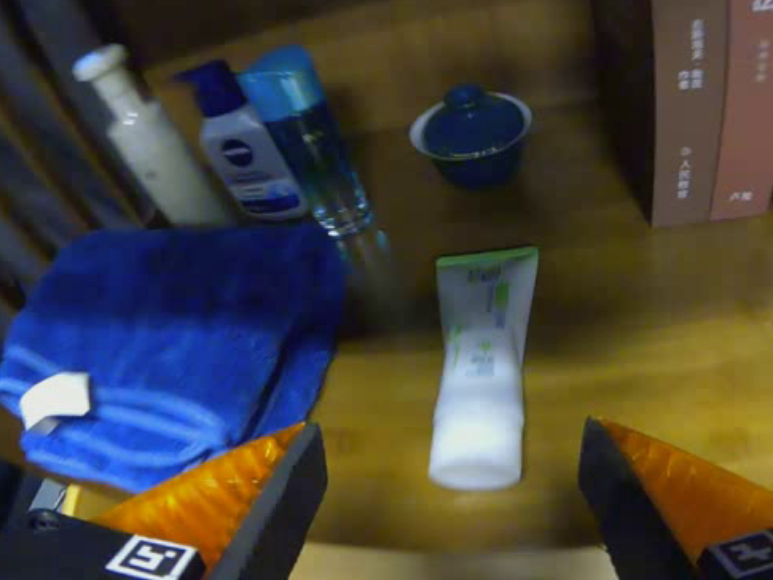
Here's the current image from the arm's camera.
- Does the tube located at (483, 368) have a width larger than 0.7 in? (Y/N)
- Y
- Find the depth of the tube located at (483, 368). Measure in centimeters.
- 20.5 cm
